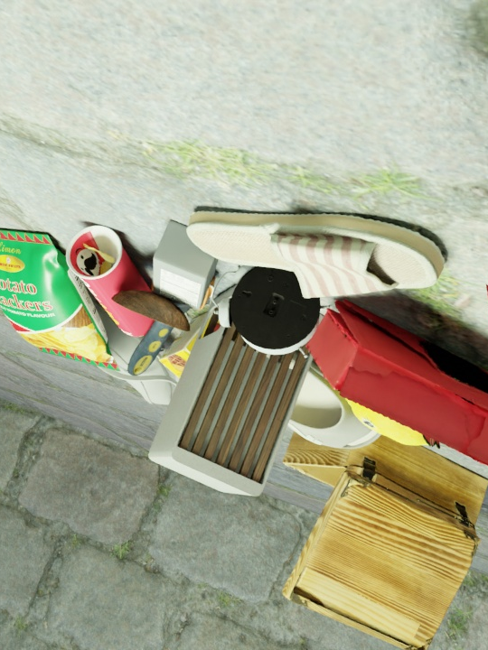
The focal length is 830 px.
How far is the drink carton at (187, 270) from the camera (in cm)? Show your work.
Edge pixels: (186, 226), (157, 293)
Physical size across the view ≈ 8.3 cm
Size in the image = √((186 - 157)² + (293 - 226)²) = 73 px
Distance from the camera = focal length × physical size / size in the image = 830 × 8.3 / 73 = 94.4 cm
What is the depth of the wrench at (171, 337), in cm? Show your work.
Edge pixels: (130, 374), (211, 306)
Physical size across the view ≈ 14.6 cm
Size in the image = √((211 - 130)² + (374 - 306)²) = 106 px
Distance from the camera = focal length × physical size / size in the image = 830 × 14.6 / 106 = 114.3 cm
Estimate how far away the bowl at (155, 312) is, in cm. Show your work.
Edge pixels: (113, 296), (189, 328)
Physical size across the view ≈ 10.0 cm
Size in the image = √((189 - 113)² + (328 - 296)²) = 82 px
Distance from the camera = focal length × physical size / size in the image = 830 × 10.0 / 82 = 101.2 cm
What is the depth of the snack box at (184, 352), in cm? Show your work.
Edge pixels: (218, 308), (166, 369)
Physical size across the view ≈ 11.2 cm
Size in the image = √((218 - 166)² + (369 - 308)²) = 80 px
Distance from the camera = focal length × physical size / size in the image = 830 × 11.2 / 80 = 116.2 cm
